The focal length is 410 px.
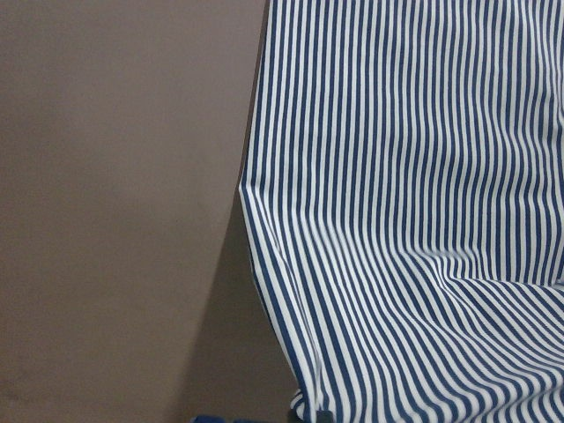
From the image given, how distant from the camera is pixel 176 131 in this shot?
0.863 ft

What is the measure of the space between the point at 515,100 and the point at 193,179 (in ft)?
0.877

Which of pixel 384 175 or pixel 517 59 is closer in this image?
pixel 384 175

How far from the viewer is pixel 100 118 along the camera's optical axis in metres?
0.256

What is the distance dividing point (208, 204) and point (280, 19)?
0.139 metres

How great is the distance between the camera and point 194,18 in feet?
0.880

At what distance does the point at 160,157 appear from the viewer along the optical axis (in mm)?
260

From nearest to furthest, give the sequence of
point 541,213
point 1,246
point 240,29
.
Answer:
1. point 1,246
2. point 240,29
3. point 541,213

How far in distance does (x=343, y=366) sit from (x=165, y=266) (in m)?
0.123

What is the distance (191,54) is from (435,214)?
211 millimetres

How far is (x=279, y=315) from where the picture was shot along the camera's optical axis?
197 millimetres

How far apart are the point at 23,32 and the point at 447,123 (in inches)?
11.78

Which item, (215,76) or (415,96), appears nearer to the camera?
(215,76)

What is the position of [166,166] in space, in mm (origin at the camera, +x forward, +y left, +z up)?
(261, 74, 30)

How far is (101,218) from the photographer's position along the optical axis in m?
0.253

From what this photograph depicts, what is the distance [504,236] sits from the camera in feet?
1.068

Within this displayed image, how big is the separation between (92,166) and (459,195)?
26.7 cm

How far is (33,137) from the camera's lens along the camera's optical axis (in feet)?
0.818

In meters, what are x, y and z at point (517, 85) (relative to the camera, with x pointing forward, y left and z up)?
(0.334, -0.192, 0.105)

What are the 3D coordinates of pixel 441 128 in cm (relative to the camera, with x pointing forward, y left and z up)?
(31.7, -12.3, 6.6)

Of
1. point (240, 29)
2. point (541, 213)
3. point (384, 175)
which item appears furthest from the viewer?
point (541, 213)

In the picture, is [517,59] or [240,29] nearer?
[240,29]

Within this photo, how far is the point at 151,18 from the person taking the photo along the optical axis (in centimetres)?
26.4
